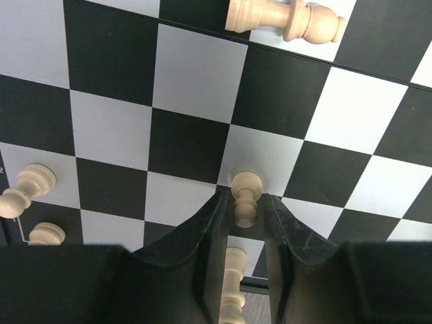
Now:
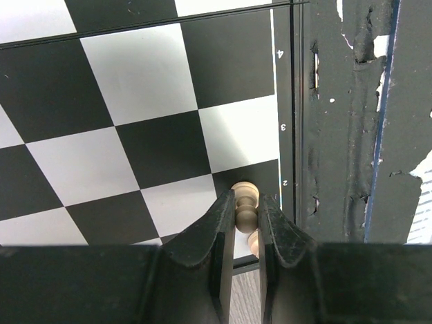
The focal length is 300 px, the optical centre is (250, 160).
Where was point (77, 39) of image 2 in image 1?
out of view
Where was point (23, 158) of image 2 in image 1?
[359, 163]
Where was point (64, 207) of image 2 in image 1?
[342, 208]
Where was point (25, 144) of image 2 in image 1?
[371, 155]
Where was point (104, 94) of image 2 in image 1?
out of view
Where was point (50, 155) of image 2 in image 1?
[376, 169]
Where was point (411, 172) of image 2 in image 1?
out of view
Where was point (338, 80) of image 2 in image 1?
out of view
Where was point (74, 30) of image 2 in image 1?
out of view
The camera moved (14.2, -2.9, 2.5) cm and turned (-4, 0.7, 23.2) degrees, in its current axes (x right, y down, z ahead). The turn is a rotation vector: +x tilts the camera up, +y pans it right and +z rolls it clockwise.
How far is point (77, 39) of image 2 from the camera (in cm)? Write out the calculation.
Same point in image 1: out of view, so can't triangulate
Estimated depth: about 10.5 cm
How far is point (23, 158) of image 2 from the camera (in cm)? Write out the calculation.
Same point in image 1: (359, 163)
Lens distortion: small
Corrected for the turn = (359, 163) rotated by (4, -0.7, -23.2) degrees = (344, 100)
Disparity in x = 344 - 23 = 321 px
Pixels from centre = 344 - 250 = 94 px
Depth = (focal length * move right - pixels from centre * move ahead) / disparity = (300 * 14.2 - 94 * 2.5) / 321 = (4260 - 235) / 321 = 4025 / 321 = 12.5 cm
